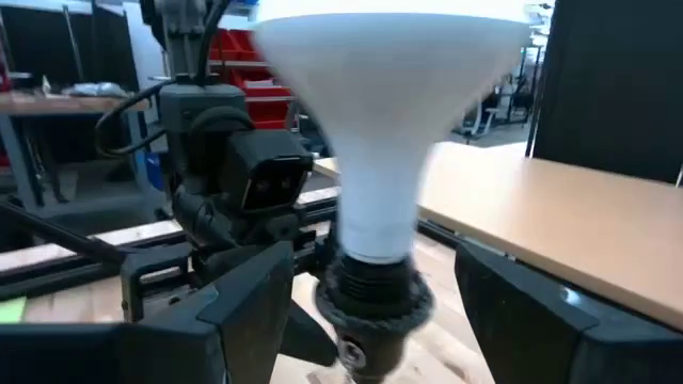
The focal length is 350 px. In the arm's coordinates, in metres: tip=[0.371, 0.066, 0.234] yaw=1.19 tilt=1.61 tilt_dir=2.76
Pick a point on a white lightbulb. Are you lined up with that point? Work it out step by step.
White lightbulb: at (425, 47)
Spot straight below the gripper: (376, 251)
Error right in the picture ≈ 0.015 m
Error up in the picture ≈ 0.003 m
Picture right, in the arm's axes = (cos(yaw), sin(yaw)) = (cos(1.19), sin(1.19)) = (0.372, 0.928)
Picture up, in the arm's axes = (-sin(yaw), cos(yaw)) = (-0.928, 0.372)
Move = error right × picture right + error up × picture up = 0.015 × (0.372, 0.928) + 0.003 × (-0.928, 0.372) = (0.003, 0.015) m
Target = tip + move = (0.371, 0.066) + (0.003, 0.015) = (0.374, 0.081) m
Distance to move = √(0.003² + 0.015²) = 0.015 m
Lined up (within 0.02 m)? 0.015 < 0.02, so yes
